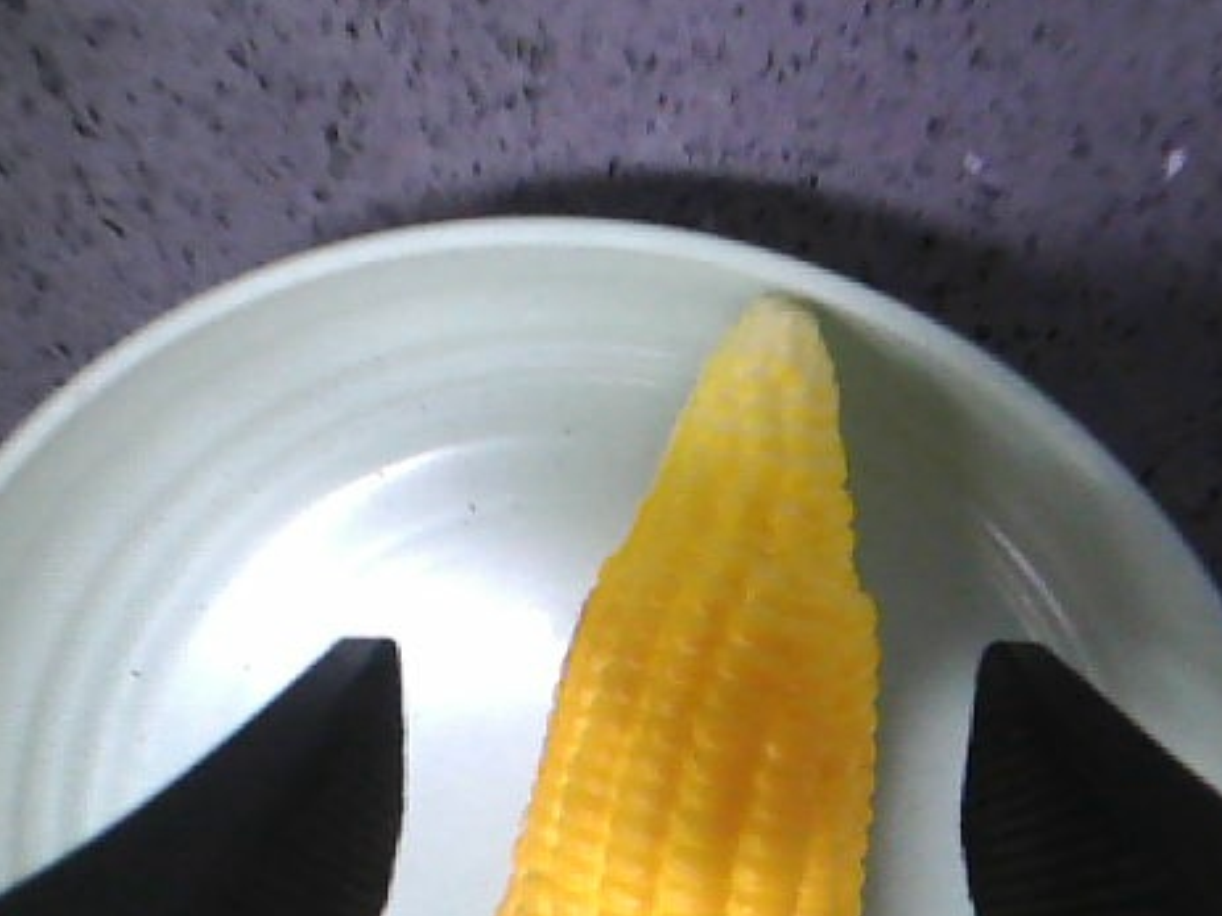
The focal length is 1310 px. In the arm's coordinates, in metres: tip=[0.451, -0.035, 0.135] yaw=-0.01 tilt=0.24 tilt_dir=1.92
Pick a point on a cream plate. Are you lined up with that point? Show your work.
Cream plate: at (394, 436)
Going straight down, the gripper lands at: (709, 647)
Offset right in the image ≈ -0.046 m
Offset up in the image ≈ 0.017 m
Image right, in the arm's axes = (cos(yaw), sin(yaw)) = (cos(-0.01), sin(-0.01)) = (1.000, -0.010)
Image up, in the arm's axes = (-sin(yaw), cos(yaw)) = (0.010, 1.000)
Move = offset right * image right + offset up * image up = -0.046 * (1.000, -0.010) + 0.017 * (0.010, 1.000) = (-0.046, 0.017) m
Goal = tip + move = (0.451, -0.035) + (-0.046, 0.017) = (0.405, -0.018) m
Distance to move = sqrt((-0.046)^2 + 0.017^2) = 0.049 m
Lined up (within 0.02 m)? 0.049 >= 0.02, so no
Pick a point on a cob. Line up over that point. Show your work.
Cob: at (682, 901)
Going straight down, the gripper lands at: (709, 647)
Offset right in the image ≈ -0.002 m
Offset up in the image ≈ -0.025 m
Image right, in the arm's axes = (cos(yaw), sin(yaw)) = (cos(-0.01), sin(-0.01)) = (1.000, -0.010)
Image up, in the arm's axes = (-sin(yaw), cos(yaw)) = (0.010, 1.000)
Move = offset right * image right + offset up * image up = -0.002 * (1.000, -0.010) + (-0.025) * (0.010, 1.000) = (-0.002, -0.025) m
Goal = tip + move = (0.451, -0.035) + (-0.002, -0.025) = (0.449, -0.060) m
Distance to move = sqrt((-0.002)^2 + (-0.025)^2) = 0.025 m
Already lined up (within 0.02 m)? 0.025 >= 0.02, so no
